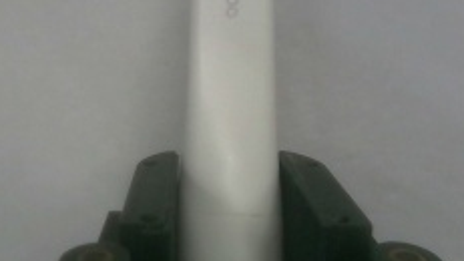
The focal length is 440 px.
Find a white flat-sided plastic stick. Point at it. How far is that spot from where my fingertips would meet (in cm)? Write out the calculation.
Where the fingertips would meet: at (222, 182), depth ≈ 11.2 cm
White flat-sided plastic stick: at (229, 67), depth ≈ 8.1 cm
Ahead = object depth - fingertip depth = 8.1 - 11.2 = -3.1 cm
Right of the fingertips ≈ -0.1 cm
Down from the fingertips ≈ -2.3 cm
Distance = √(ahead² + right² + down²) = √((-3.1)² + (-0.1)² + (-2.3)²) = 3.9 cm
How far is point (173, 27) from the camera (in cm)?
12.9
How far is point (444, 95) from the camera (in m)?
0.124
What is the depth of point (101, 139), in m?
0.124
